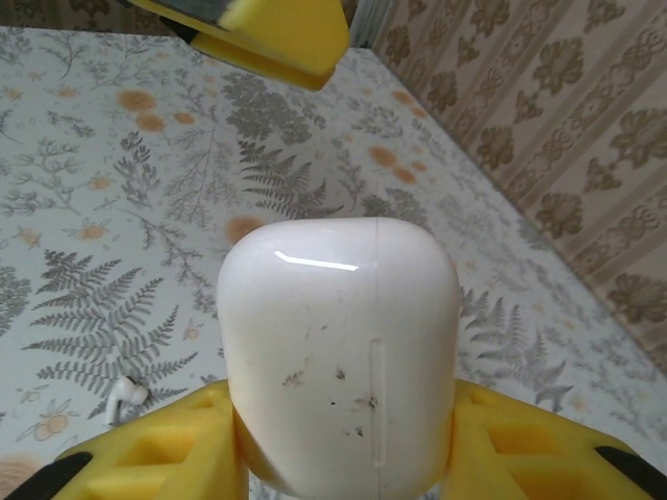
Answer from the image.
Is the camera more than 10 cm away from the slick charging case at pixel [340, 354]? Reply YES or NO.
NO
Roughly how much farther back than the white earbud at pixel [130, 394] is the bench at pixel [124, 209]?
9.8 cm
Please tell me the depth of the spot at [327, 307] as seen from the camera.
6.8 cm
Of the two, the spot at [416, 431] and the spot at [363, 149], which one is farther back?
The spot at [363, 149]
what is distance between the bench at pixel [124, 209] and the white earbud at pixel [130, 394]
17.4 cm
Can you tell how far the spot at [13, 366] is from the camera?
26.5 cm
Length of the straight line joining the spot at [13, 366] and the slick charging case at pixel [340, 354]?
29.5 cm
Find the depth of the spot at [274, 266].
7.0 cm
